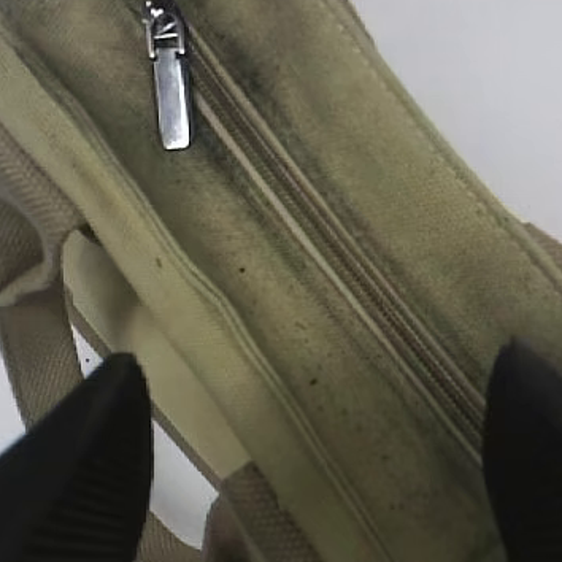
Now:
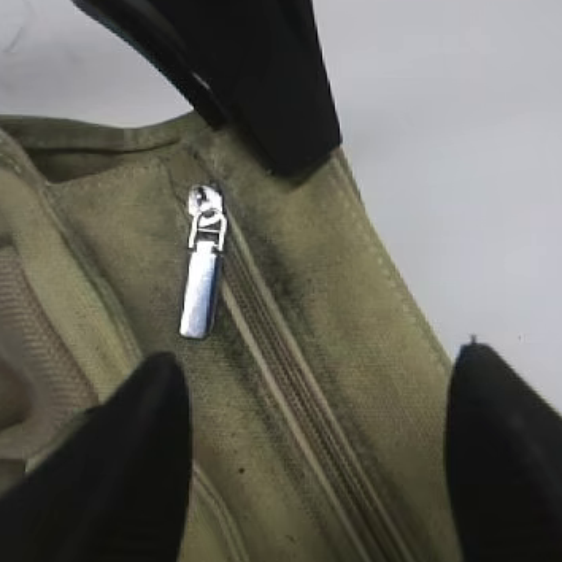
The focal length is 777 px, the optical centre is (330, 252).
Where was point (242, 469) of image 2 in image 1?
[242, 268]
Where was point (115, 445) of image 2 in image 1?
on the gripper
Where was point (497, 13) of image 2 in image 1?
out of view
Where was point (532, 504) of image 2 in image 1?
on the gripper
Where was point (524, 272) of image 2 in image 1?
out of view
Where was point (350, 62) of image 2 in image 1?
out of view
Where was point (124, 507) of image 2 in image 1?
on the gripper
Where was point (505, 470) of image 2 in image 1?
on the gripper
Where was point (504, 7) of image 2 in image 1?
out of view
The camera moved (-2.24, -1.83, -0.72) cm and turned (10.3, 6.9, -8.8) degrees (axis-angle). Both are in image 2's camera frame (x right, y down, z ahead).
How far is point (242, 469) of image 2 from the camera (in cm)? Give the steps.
In image 1: (242, 268)
Lens distortion: small
Corrected for the turn = (242, 268) rotated by (-10.3, -6.9, 8.8) degrees = (130, 390)
Disparity in x = 130 - 242 = -112 px
Pixels from centre = 130 - 330 = -200 px
Depth = (focal length * move right - pixels from centre * move ahead) / disparity = (777 * (-2.24) - (-200) * (-0.72)) / (-112) = (-1740.48 - 144) / (-112) = -1884.48 / (-112) = 16.8 cm
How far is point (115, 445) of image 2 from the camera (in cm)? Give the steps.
In image 1: it moves with the camera, so can't triangulate
Depth by eye ~ 9.0 cm
